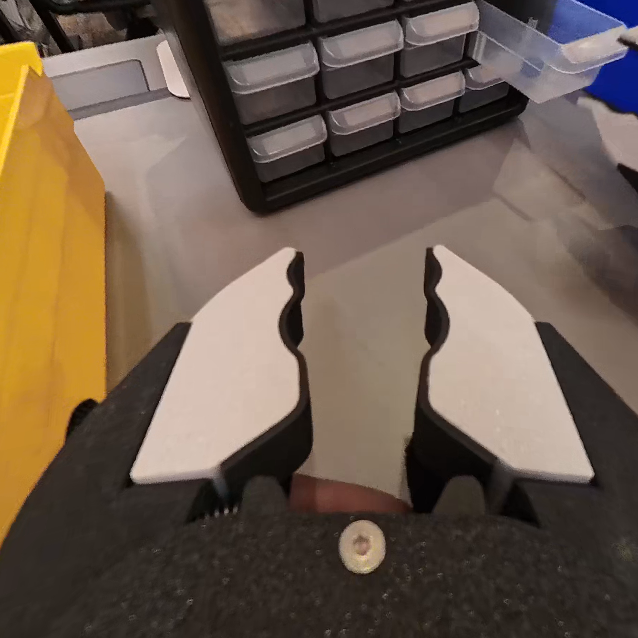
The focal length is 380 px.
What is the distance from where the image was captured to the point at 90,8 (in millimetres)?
1389

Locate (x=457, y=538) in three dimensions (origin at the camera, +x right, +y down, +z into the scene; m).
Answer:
(0.018, 0.028, 0.051)

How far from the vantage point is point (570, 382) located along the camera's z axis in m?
0.072

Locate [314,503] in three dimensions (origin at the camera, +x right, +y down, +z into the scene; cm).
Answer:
(0.0, 8.3, 18.7)

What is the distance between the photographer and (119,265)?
286mm

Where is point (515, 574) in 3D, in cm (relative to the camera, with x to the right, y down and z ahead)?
(2.4, 3.1, 4.7)

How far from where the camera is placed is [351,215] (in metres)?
0.282

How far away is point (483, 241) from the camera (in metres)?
0.253

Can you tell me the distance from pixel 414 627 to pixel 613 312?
9.37 inches

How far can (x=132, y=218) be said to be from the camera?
0.312 m

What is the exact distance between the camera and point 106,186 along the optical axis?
0.339 meters

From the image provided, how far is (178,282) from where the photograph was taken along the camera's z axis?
0.271m

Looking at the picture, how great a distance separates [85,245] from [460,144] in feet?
0.964

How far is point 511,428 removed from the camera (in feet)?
0.217

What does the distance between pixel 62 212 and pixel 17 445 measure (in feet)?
0.454
